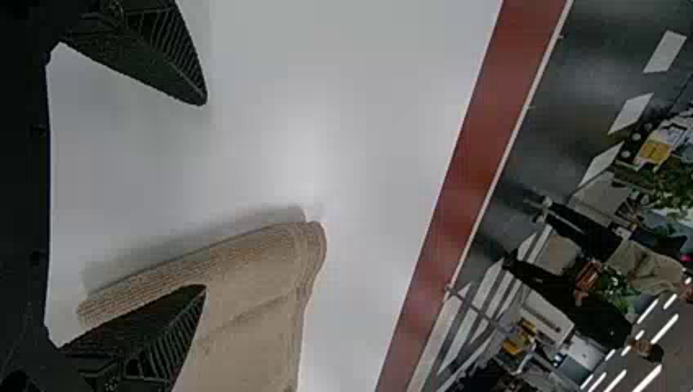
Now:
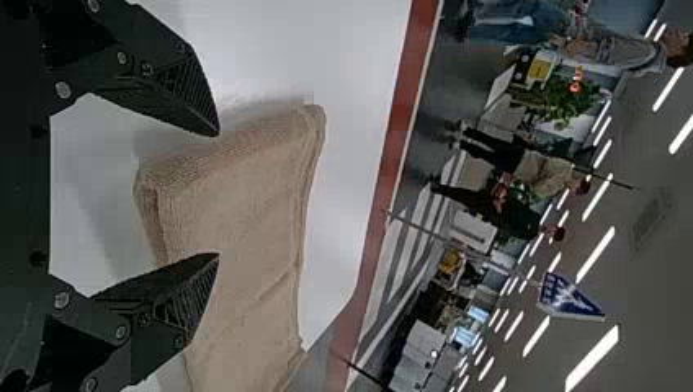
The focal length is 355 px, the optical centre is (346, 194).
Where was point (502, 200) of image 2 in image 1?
[585, 292]
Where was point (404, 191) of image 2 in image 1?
[470, 266]
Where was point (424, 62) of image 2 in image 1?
[506, 147]
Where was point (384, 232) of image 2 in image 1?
[443, 303]
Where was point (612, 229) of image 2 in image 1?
out of view
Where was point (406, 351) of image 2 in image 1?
out of view
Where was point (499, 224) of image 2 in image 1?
[576, 322]
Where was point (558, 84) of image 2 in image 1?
[677, 168]
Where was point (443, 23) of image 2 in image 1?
[533, 110]
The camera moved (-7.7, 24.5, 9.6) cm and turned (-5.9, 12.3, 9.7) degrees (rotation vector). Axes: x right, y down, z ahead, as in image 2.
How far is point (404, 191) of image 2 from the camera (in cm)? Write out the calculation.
Same point in image 1: (470, 266)
Lens distortion: small
Corrected for the turn = (470, 266) rotated by (5.9, -12.3, -9.7) degrees = (395, 212)
Disparity in y = 212 - 191 = 21 px
Pixels from centre = 212 - 194 = 18 px
Depth = (focal length · move down - pixels from centre · move ahead) / disparity = (355 · 24.5 - 18 · 9.6) / 21 = (8697.5 - 172.8) / 21 = 8524.7 / 21 = 405.9 cm
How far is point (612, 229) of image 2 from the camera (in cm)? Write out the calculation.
Same point in image 1: out of view, so can't triangulate
Depth ≈ 593.3 cm
